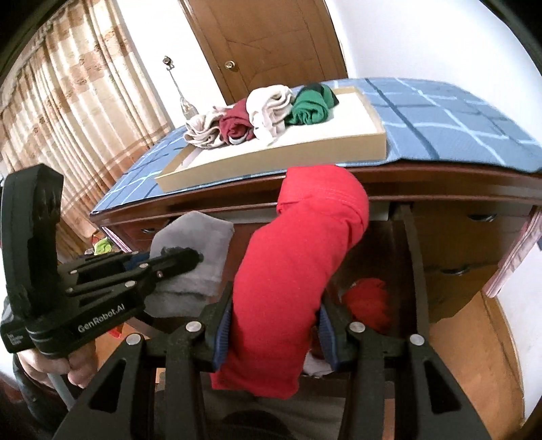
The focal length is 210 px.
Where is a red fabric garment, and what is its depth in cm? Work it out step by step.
Position in the image: (290, 260)
Edge pixels: (241, 262), (320, 296)
Span in the image = √((320 - 241)² + (296 - 262)²) = 86 px
True span ≈ 4.2 cm
Distance from the camera = focal length × true span / span in the image = 210 × 4.2 / 86 = 10.3 cm
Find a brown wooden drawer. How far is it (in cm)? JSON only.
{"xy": [444, 304], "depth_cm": 47.3}
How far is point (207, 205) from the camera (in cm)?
30.1
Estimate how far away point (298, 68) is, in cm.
109.3
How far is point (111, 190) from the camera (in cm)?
51.5
